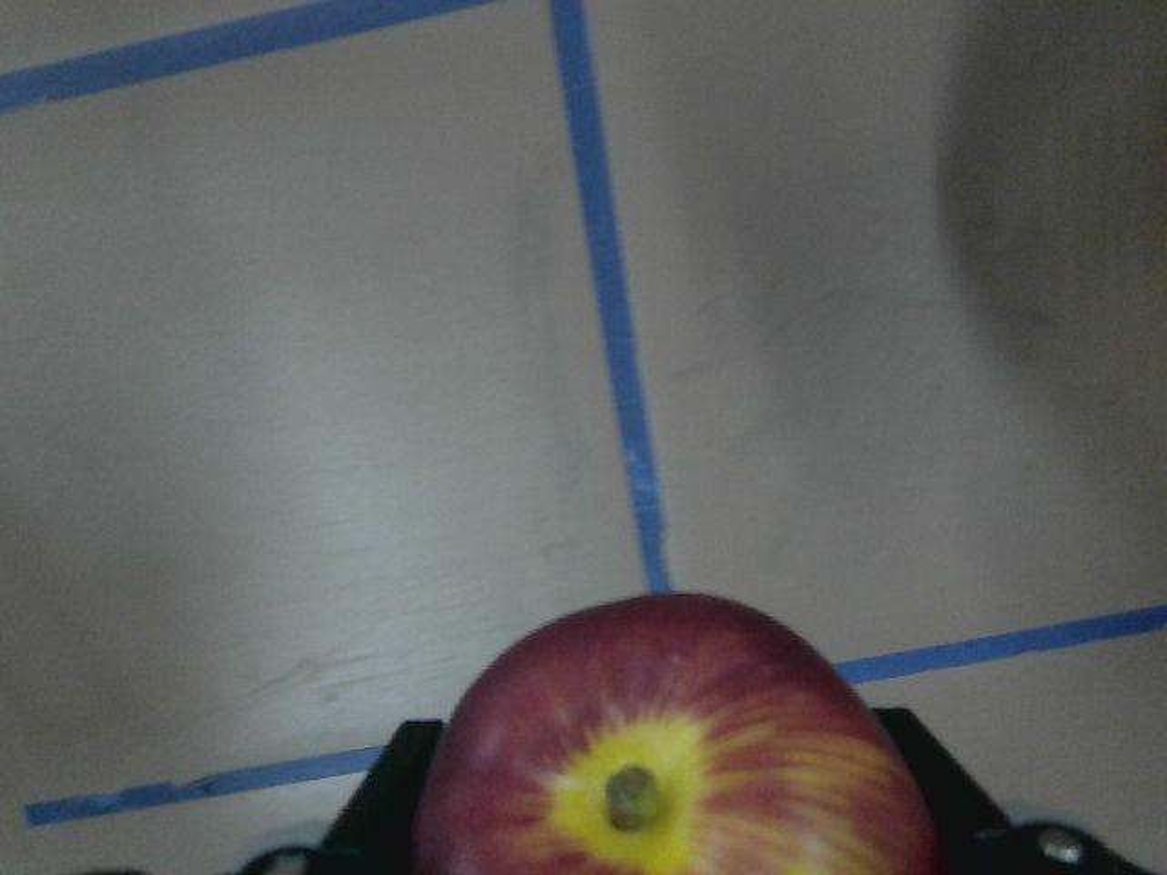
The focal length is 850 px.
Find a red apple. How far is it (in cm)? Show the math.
Position in the image: (659, 733)
Opposite edges: (445, 734), (883, 734)
Span in the image = 883 - 445 = 438 px
Actual span ≈ 6.7 cm
Depth = focal length * actual span / span in the image = 850 * 6.7 / 438 = 13.0 cm
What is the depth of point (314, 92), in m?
0.239
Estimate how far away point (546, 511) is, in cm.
27.9
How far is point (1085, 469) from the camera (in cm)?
27.7
